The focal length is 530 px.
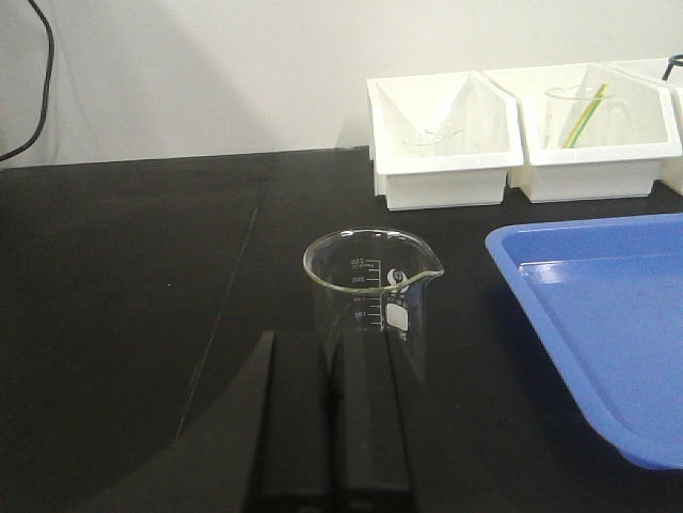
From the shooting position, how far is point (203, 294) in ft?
1.588

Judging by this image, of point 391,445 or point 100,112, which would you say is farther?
point 100,112

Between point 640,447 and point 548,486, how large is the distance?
5.3cm

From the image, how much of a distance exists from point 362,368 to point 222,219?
21.84 inches

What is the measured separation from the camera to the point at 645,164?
0.564m

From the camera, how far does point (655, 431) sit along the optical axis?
306mm

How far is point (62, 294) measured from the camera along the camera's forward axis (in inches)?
19.78

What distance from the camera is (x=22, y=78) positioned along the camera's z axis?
31.84 inches

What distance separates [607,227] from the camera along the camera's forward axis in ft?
1.536

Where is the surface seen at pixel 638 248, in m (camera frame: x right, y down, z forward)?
(0.273, 0.012, 0.471)

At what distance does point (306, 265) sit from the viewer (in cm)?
32.1

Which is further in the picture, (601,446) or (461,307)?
(461,307)

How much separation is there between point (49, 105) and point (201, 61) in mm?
252

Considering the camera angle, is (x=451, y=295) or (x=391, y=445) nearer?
(x=391, y=445)

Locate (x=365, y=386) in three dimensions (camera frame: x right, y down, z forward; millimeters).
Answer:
(6, 25, 89)

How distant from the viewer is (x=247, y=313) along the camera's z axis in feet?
1.481

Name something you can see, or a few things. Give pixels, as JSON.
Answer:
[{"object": "clear glass beaker", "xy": [368, 294]}]

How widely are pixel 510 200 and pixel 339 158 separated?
0.903 ft
